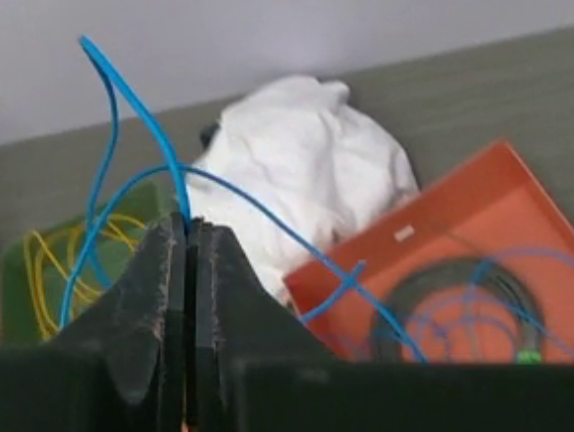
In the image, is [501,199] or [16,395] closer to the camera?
[16,395]

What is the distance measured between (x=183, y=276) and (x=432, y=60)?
59.7 cm

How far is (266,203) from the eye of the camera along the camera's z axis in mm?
598

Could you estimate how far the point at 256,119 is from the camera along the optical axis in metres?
0.638

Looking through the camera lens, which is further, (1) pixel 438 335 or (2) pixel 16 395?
(1) pixel 438 335

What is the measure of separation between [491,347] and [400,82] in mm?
245

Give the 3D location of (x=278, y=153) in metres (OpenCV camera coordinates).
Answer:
(-0.008, -0.050, 0.613)

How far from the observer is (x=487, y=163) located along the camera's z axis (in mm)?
548

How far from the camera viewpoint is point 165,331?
90mm

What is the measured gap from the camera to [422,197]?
0.549 metres

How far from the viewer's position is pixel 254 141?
2.056 ft

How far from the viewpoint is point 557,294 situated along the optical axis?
21.45 inches

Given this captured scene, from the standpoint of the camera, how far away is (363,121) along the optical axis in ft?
2.087

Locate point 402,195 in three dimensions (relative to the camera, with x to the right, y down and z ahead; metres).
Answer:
(0.087, -0.017, 0.607)

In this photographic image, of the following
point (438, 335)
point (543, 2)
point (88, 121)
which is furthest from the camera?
point (88, 121)

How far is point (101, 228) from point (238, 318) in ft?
2.131

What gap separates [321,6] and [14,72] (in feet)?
1.065

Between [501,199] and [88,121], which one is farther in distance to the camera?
[88,121]

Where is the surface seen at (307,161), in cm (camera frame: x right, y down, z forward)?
(1.5, -4.3, 60.3)

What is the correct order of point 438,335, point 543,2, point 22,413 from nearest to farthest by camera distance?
point 22,413 → point 438,335 → point 543,2

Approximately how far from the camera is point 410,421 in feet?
0.111

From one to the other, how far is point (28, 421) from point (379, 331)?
0.554m

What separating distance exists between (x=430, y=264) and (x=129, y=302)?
1.649 ft
